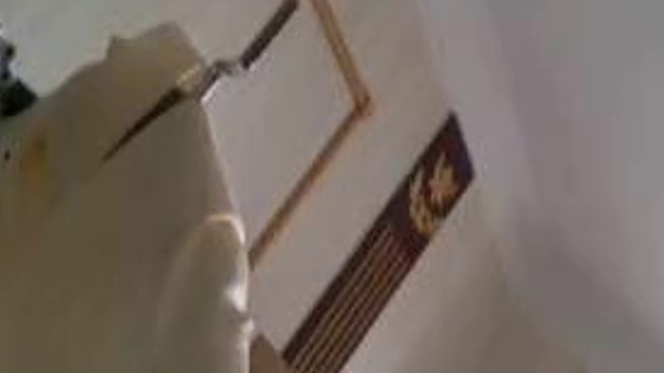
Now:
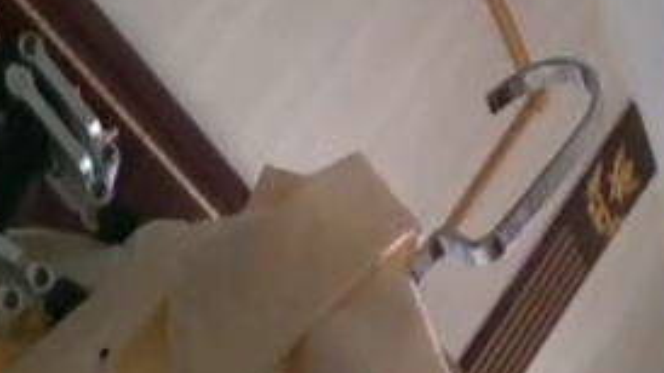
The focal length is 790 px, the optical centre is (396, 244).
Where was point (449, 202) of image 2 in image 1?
[277, 200]
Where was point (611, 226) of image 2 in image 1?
[431, 226]
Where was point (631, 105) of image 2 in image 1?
[451, 115]
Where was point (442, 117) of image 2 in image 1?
[271, 120]
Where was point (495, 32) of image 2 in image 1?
[324, 43]
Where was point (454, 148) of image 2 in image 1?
[282, 150]
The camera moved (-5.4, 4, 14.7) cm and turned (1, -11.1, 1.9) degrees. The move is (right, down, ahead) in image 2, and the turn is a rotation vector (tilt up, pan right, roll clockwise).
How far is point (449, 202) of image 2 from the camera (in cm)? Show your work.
Same point in image 1: (277, 200)
Lens distortion: small, but non-square pixels can throw off triangulation
Depth by eye ≈ 244.8 cm
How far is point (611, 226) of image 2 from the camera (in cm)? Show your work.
Same point in image 1: (431, 226)
Lens distortion: small
Corrected for the turn = (431, 226) rotated by (-1, 11.1, -1.9) degrees = (587, 236)
Parallax in x = 587 - 611 = -24 px
Pixels from centre = 587 - 396 = 191 px
Depth = (focal length * move right - pixels from centre * move ahead) / parallax = (790 * (-5.4) - 191 * 14.7) / (-24) = (-4266 - 2807.7) / (-24) = -7073.7 / (-24) = 294.7 cm
